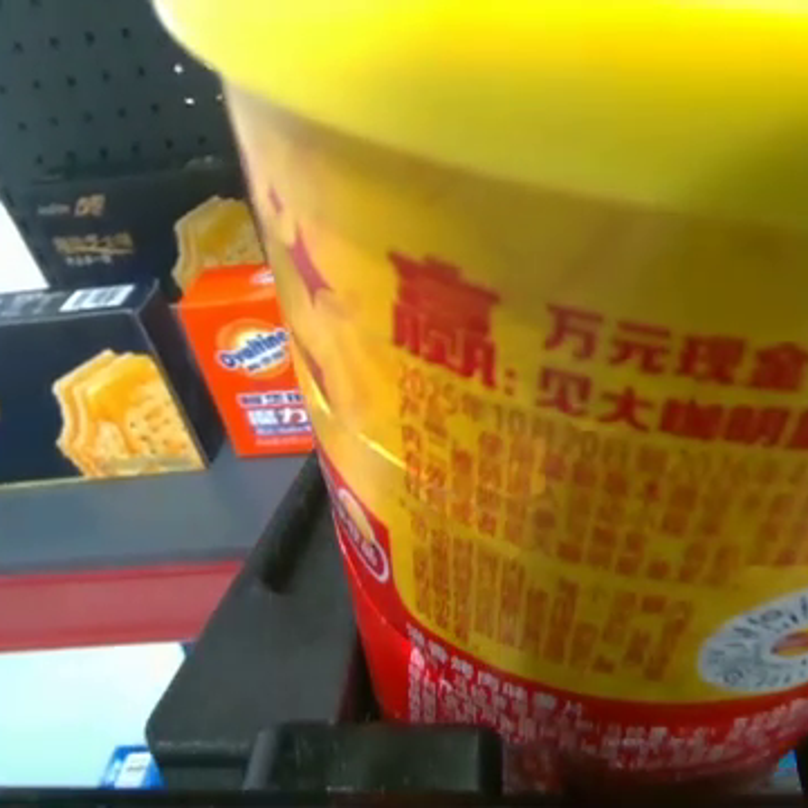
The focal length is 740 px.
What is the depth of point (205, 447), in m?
0.400
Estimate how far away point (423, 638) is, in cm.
6.9
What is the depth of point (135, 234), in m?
0.512
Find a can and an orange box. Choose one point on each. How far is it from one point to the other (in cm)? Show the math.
Can: pixel (730, 259), depth ≈ 3.7 cm
Orange box: pixel (232, 322), depth ≈ 35.6 cm
Gap in the image plane ≈ 14.9 cm
Depth gap = 35.6 - 3.7 = 31.9 cm
Straight-line distance = sqrt(gap in the image plane^2 + depth gap^2) = sqrt(14.9^2 + 31.9^2) = 35.2 cm
